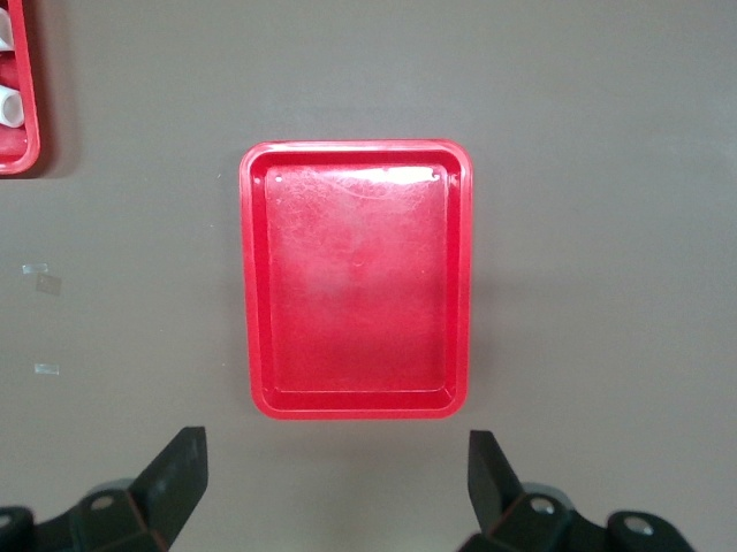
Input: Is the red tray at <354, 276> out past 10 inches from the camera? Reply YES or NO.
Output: YES.
